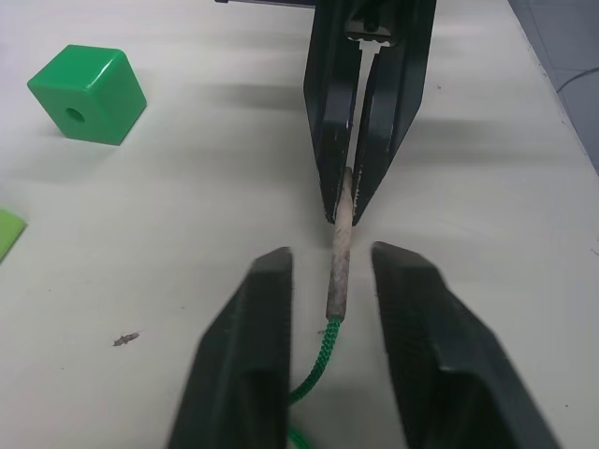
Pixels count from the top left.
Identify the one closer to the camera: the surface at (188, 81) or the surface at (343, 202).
the surface at (343, 202)
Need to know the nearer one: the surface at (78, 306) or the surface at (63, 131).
the surface at (78, 306)
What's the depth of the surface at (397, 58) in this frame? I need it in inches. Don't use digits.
four inches
